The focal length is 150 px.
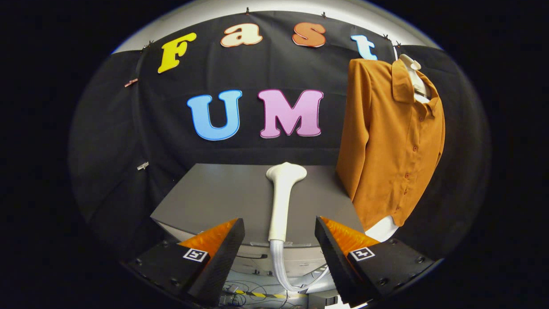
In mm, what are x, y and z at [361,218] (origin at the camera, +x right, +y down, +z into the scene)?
(272, 228, 356)

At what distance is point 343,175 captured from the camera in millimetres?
395

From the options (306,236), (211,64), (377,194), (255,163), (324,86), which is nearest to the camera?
(306,236)

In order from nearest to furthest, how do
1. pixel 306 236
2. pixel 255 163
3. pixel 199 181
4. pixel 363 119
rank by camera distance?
pixel 306 236
pixel 363 119
pixel 199 181
pixel 255 163

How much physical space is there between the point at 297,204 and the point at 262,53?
0.806 m

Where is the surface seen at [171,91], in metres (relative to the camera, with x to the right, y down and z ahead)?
(-0.607, -0.425, 0.615)

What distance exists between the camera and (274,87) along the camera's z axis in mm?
693

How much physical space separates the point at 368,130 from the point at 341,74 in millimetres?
653

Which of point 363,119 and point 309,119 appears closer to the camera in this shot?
point 363,119

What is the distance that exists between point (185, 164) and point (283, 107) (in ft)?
2.417

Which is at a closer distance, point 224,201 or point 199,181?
point 224,201

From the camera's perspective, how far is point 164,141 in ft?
2.442

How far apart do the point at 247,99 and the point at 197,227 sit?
68.5 cm

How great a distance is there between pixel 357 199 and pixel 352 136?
0.625 ft

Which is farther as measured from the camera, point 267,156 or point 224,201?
point 267,156

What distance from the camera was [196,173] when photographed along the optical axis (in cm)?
45.8

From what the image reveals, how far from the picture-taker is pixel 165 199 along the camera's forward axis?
1.058 feet

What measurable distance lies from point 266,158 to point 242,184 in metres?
0.469

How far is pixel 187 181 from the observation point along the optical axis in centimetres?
41.1

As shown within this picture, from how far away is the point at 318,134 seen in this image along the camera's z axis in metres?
0.837

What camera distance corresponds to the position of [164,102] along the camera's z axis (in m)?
0.638

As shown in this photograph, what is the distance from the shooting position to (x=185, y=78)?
1.960ft

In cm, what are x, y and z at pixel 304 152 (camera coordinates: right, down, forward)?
(18.2, -1.2, 87.9)
